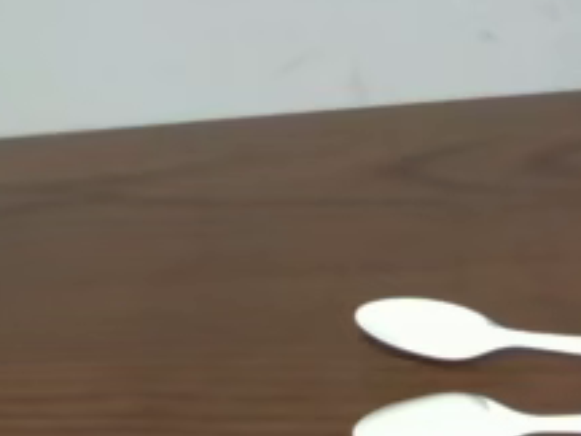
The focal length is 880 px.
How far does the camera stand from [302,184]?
52.9cm

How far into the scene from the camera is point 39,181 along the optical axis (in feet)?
1.921

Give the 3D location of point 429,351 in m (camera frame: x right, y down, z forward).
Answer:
(0.059, 0.057, 0.367)

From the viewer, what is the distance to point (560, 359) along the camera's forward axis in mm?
360

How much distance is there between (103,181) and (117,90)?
0.084 meters

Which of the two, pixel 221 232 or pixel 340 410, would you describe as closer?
pixel 340 410

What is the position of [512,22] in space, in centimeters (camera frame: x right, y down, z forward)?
(14.2, -12.4, 56.2)

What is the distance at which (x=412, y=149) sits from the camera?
547 mm

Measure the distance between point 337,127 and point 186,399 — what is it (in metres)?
0.268

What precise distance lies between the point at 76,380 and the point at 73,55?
0.951 feet

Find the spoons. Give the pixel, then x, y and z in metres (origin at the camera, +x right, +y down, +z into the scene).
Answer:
(558, 343), at (0.114, 0.053, 0.366)

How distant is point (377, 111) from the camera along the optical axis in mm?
603

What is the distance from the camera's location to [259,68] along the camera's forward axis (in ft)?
1.973

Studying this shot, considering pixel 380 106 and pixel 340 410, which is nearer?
pixel 340 410

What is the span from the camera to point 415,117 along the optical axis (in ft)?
1.937

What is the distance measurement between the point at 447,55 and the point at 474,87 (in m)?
0.030

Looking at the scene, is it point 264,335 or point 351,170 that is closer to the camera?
point 264,335

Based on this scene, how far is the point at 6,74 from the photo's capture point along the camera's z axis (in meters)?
0.627
